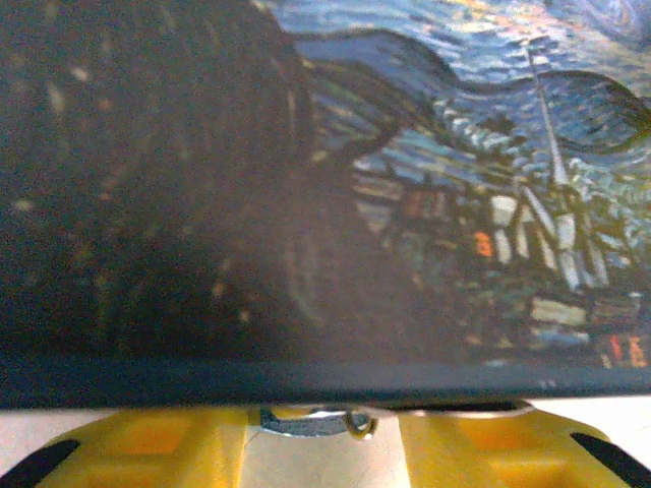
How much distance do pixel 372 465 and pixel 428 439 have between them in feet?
0.138

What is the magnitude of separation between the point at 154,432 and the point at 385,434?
64mm

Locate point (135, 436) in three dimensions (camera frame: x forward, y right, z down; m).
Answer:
(0.068, -0.032, 0.033)

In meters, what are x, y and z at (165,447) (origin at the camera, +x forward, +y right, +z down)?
(0.071, -0.028, 0.036)

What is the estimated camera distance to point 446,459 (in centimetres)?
6.2

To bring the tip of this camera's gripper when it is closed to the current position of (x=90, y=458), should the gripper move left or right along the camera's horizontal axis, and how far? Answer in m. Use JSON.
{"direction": "left", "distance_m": 0.035}

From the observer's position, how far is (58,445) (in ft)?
0.203

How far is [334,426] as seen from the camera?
0.340ft

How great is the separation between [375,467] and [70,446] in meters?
0.075

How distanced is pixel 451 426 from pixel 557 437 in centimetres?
1.6

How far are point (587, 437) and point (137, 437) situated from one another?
0.245 feet

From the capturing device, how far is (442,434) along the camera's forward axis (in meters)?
0.065

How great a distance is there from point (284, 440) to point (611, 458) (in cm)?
6.8

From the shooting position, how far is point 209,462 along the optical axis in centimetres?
6.3

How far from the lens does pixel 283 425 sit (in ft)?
0.321

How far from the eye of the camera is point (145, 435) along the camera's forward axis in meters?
0.070

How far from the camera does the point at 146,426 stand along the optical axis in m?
0.070

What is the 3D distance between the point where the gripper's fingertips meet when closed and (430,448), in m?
0.030

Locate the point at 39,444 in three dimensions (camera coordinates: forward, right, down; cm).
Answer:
(8.4, -6.0, 4.3)

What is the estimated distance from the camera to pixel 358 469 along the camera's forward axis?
0.103 metres
